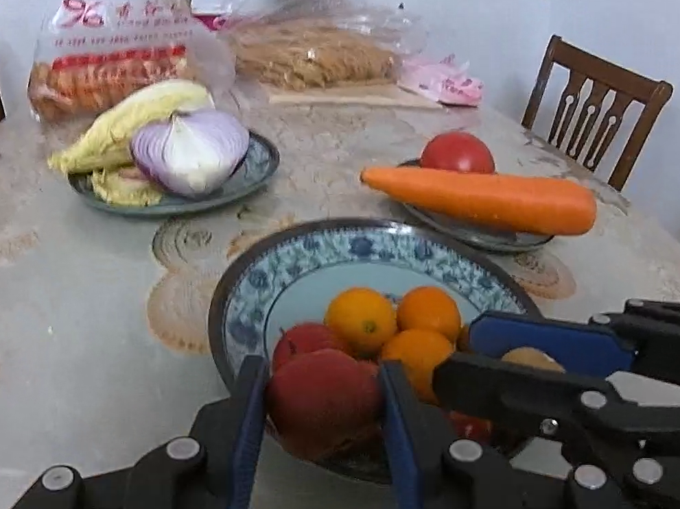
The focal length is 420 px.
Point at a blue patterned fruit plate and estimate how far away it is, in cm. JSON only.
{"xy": [336, 245], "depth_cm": 25.9}
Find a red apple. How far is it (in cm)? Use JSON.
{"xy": [324, 403], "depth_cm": 9.9}
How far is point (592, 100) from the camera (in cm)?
91.3
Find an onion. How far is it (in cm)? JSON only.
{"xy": [189, 151], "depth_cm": 27.4}
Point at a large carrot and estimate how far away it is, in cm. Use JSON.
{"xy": [481, 199], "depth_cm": 27.4}
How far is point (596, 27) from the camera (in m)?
1.00
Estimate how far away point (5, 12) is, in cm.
71.1
